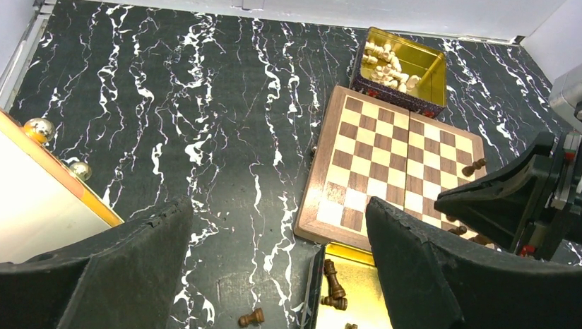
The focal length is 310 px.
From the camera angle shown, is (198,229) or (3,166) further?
(198,229)

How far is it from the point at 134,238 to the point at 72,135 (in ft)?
1.40

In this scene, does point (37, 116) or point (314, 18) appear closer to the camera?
point (37, 116)

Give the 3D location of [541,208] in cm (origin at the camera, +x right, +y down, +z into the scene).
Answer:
(19.2, 3.4, 23.6)

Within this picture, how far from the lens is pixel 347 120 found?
515 mm

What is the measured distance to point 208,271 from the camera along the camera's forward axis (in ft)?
1.21

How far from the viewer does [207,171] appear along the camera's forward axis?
438 mm

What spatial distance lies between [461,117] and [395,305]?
0.61 meters

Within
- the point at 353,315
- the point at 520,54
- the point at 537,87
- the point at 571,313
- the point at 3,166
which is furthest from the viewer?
the point at 520,54

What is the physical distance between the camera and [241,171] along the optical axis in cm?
44.9

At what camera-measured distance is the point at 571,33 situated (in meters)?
0.75

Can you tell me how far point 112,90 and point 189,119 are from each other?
0.435 ft

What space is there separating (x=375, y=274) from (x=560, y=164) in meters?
0.25

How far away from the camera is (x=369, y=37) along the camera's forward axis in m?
0.64

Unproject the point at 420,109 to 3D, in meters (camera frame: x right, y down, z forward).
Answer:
(0.233, -0.100, 0.555)

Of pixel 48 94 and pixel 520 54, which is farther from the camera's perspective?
pixel 520 54

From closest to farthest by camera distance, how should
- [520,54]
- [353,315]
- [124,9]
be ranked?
[353,315] < [124,9] < [520,54]

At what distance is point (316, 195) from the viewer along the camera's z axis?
42.7cm

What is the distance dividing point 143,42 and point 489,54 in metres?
0.80

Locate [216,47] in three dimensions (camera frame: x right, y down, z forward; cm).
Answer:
(-14.2, -22.2, 57.7)

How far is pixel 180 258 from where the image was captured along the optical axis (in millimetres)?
130

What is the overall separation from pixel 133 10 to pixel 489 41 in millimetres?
858

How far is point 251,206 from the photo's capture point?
1.392ft
